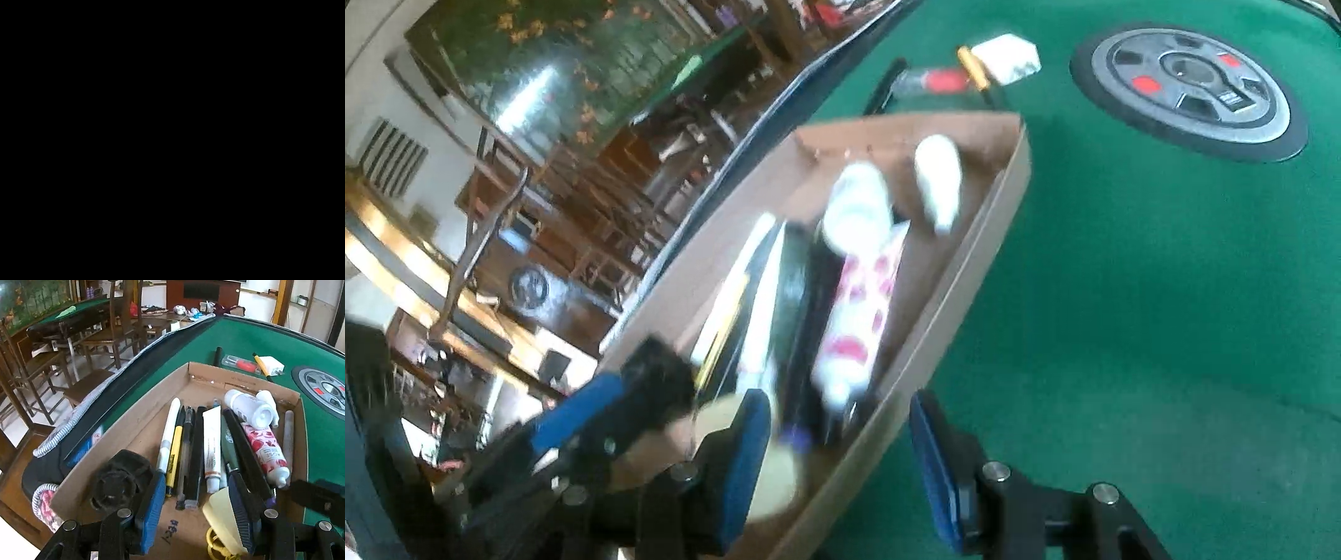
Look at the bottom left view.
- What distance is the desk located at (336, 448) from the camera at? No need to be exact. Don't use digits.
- twenty-one centimetres
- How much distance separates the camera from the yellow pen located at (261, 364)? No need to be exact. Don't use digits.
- thirty-five centimetres
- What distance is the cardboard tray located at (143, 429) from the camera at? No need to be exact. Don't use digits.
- twenty-four centimetres
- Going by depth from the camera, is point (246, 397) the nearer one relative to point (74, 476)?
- no
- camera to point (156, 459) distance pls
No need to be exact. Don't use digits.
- twenty centimetres
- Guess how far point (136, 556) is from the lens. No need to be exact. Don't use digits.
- thirteen centimetres
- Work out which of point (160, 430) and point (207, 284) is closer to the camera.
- point (160, 430)
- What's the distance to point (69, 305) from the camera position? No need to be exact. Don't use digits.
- two hundred twenty centimetres
